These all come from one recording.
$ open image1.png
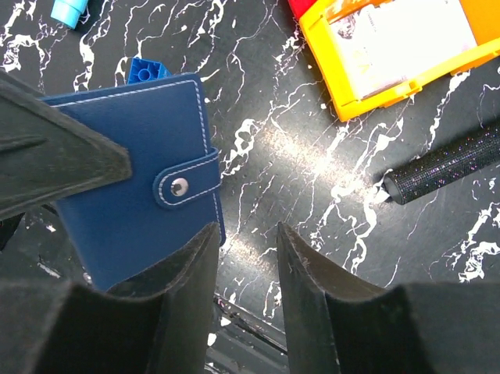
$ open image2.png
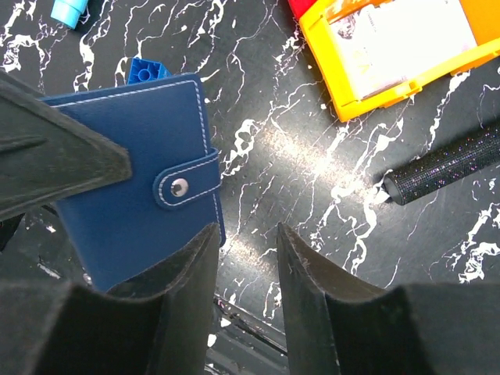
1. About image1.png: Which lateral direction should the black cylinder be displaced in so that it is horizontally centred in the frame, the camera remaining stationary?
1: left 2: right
1: left
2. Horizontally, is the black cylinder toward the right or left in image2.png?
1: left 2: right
2: right
